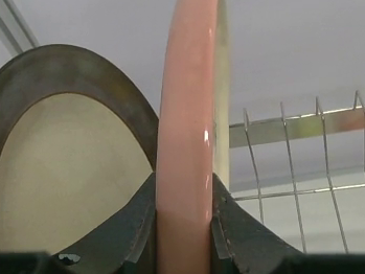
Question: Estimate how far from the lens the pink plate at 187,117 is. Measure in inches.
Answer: 4.2 inches, roughly.

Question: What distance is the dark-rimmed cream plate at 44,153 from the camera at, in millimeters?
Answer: Roughly 230 millimeters.

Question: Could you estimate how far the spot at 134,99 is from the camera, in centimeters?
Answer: I'd estimate 30.9 centimeters.

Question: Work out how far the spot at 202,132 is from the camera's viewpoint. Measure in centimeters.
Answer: The camera is 10.4 centimeters from the spot at 202,132.

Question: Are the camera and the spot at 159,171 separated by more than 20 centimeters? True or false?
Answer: False.

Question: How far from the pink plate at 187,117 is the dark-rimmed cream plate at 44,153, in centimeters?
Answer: 14.8 centimeters or so.

